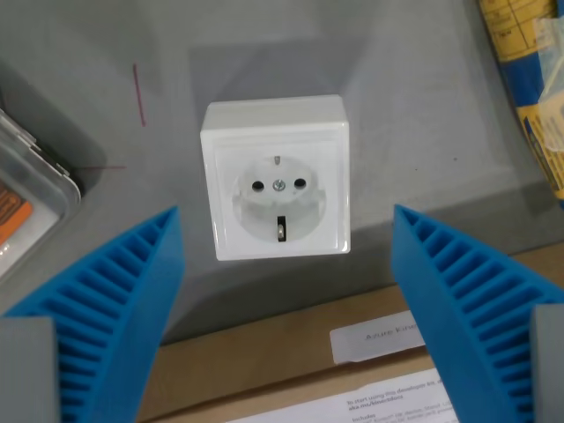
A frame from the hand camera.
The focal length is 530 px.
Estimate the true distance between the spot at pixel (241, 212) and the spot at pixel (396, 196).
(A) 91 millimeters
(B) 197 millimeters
(A)
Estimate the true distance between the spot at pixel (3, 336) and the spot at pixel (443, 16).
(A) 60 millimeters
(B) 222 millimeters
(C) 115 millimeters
(B)
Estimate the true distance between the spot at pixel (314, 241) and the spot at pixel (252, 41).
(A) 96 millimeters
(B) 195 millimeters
(A)
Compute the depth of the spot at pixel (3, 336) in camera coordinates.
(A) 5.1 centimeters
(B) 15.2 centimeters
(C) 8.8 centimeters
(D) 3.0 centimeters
(C)
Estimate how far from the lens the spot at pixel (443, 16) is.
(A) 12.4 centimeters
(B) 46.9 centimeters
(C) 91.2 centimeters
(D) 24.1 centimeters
(D)
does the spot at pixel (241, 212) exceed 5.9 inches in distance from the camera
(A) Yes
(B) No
(A)
